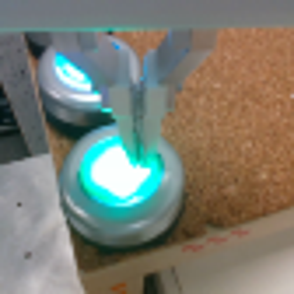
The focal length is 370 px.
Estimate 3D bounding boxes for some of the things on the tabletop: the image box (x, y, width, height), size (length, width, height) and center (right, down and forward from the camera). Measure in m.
round silver push light: [60, 126, 122, 122]; [0.063, 0.058, 0.038]; [-0.013, 0.025, 0.203] m

